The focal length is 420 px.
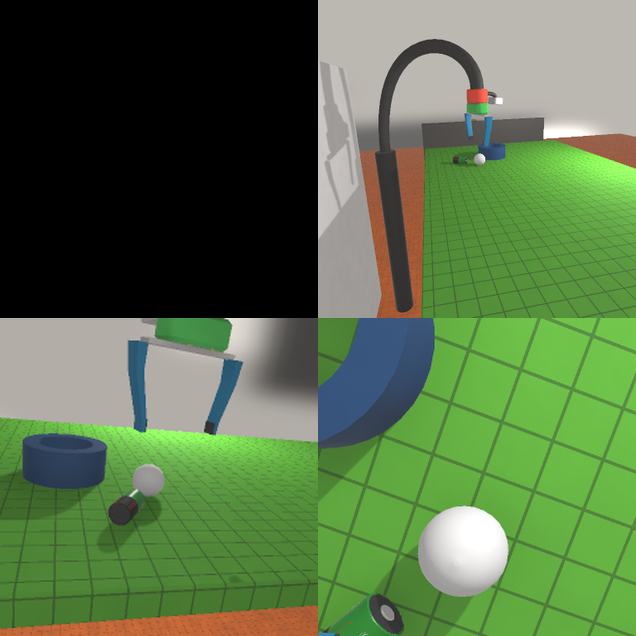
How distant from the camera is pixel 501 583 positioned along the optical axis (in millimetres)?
222

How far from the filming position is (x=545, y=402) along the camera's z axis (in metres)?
0.211

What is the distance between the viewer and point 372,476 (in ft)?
0.737

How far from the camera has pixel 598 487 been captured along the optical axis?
21.2 centimetres

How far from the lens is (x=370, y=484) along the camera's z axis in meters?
0.225

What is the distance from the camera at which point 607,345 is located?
0.206 meters

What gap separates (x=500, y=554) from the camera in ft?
0.615

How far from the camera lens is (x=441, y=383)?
216 mm

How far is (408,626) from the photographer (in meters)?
0.230
